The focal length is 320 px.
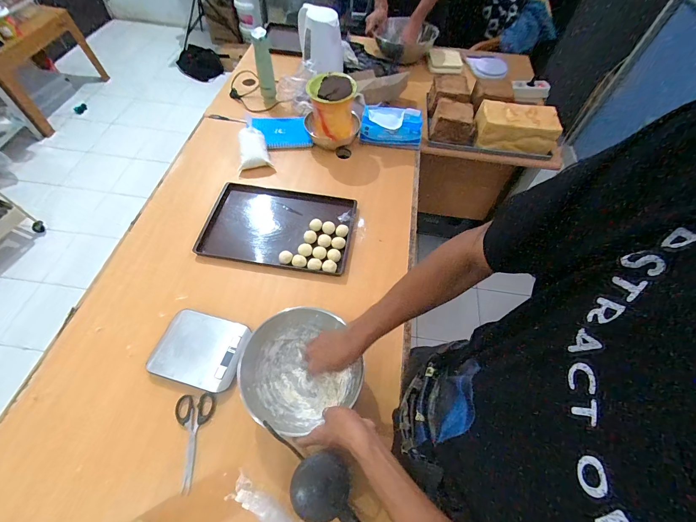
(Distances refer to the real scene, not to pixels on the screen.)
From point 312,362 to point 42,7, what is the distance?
104.88 inches

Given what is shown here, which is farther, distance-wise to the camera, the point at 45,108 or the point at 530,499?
the point at 45,108

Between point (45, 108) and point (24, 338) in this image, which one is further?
point (45, 108)

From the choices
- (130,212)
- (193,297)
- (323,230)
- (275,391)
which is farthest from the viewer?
(130,212)

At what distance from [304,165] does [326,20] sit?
0.462 m

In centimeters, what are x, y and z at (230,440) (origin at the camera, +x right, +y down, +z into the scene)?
(-21.1, 32.2, 56.7)

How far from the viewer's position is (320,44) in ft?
3.462

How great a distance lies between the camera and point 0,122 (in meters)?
1.690

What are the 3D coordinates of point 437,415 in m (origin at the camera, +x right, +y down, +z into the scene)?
(0.116, 0.202, 0.412)

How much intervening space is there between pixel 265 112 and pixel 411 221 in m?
0.646

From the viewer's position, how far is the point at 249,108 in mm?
1093

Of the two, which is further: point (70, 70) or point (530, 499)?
point (70, 70)

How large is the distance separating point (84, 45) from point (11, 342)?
189.2 centimetres

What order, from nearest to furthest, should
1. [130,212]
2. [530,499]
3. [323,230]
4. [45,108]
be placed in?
1. [530,499]
2. [323,230]
3. [130,212]
4. [45,108]

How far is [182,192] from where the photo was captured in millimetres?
836

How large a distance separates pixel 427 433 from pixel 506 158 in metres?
0.906

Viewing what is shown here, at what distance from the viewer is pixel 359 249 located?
787 millimetres

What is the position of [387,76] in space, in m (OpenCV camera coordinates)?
(0.142, -0.658, 1.127)

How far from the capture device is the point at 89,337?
2.150 feet

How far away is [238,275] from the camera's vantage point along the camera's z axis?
0.746 meters

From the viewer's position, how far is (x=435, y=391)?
45.0cm

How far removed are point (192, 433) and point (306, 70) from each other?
1.048 meters

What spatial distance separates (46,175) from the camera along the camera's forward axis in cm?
192.3
